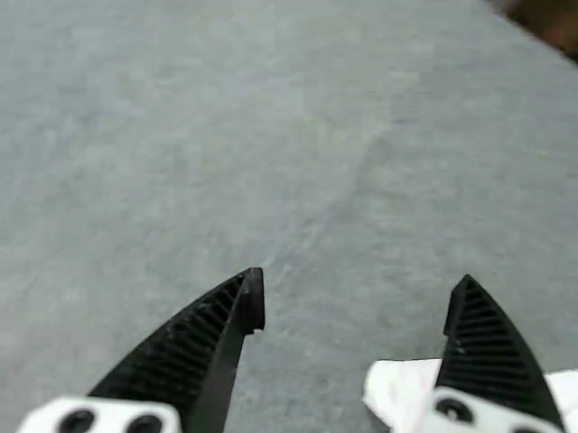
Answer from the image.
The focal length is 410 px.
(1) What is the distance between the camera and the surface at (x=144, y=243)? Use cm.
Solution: About 33.8cm.
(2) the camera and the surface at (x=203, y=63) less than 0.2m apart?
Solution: No.
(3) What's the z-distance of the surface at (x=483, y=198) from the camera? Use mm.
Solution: About 365mm.
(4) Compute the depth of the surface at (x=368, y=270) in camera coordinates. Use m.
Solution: About 0.340m.
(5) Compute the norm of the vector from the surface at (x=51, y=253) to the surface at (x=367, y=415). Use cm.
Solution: About 27.5cm.
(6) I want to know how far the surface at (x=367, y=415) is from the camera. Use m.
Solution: About 0.308m.
